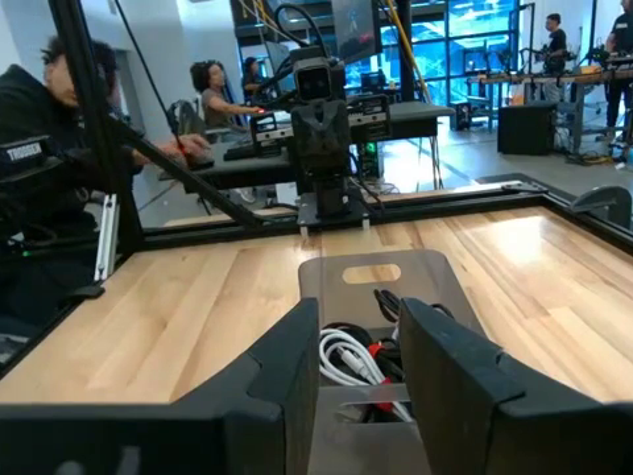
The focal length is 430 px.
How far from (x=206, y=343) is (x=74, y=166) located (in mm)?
629

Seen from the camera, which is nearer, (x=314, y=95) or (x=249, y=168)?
(x=314, y=95)

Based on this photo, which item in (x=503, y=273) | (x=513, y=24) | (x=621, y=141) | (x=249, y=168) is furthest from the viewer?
(x=513, y=24)

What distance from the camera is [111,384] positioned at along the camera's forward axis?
405 mm

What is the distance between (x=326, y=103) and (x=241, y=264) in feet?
0.88

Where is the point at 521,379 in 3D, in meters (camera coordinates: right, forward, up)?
(0.031, 0.064, -0.022)

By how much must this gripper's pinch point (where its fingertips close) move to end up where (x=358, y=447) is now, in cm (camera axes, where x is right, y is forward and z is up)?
(1.6, 18.3, -12.6)

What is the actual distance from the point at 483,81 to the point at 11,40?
4.34m

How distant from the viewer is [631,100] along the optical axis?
12.108 ft

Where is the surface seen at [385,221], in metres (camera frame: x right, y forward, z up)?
(0.121, 0.745, 0.029)

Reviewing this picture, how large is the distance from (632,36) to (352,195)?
4024mm

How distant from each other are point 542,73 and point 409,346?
474.5 cm

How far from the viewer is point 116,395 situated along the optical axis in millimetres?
389

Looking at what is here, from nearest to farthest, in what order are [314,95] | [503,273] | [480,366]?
[480,366], [503,273], [314,95]

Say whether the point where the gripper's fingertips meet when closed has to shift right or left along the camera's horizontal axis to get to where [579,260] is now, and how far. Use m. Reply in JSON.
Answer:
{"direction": "right", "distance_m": 0.316}

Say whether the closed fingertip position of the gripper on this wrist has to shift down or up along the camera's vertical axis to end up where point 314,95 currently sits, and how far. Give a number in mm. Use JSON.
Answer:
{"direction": "up", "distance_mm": 209}

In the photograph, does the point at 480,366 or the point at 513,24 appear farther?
the point at 513,24

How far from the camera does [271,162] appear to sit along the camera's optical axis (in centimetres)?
113.2

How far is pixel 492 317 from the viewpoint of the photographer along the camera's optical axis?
0.43 meters

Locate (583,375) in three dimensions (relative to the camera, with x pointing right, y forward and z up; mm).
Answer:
(215, 334, -111)

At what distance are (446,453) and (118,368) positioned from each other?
429mm

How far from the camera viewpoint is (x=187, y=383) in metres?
0.39

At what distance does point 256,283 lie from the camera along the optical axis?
0.58 meters

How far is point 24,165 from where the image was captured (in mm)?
825

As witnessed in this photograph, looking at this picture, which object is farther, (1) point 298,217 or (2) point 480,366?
(1) point 298,217

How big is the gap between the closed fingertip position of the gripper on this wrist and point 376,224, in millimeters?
646

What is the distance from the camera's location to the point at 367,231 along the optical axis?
2.355 ft
